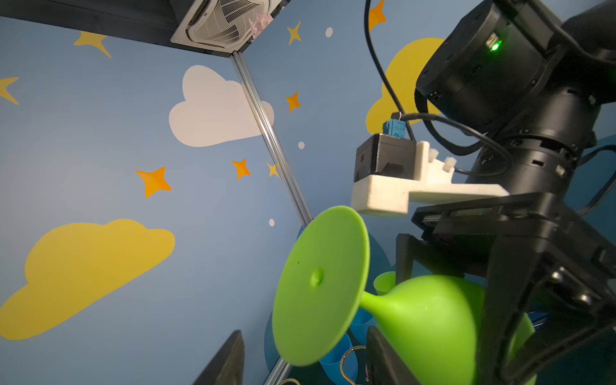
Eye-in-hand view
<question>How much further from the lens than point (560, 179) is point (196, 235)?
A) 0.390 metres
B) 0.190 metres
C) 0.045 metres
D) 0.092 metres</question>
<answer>A</answer>
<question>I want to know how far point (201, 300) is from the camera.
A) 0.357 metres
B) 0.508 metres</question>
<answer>B</answer>
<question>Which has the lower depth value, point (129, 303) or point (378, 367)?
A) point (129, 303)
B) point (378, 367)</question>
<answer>B</answer>
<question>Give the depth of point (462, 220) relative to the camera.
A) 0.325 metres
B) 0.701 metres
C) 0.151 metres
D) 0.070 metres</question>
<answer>C</answer>
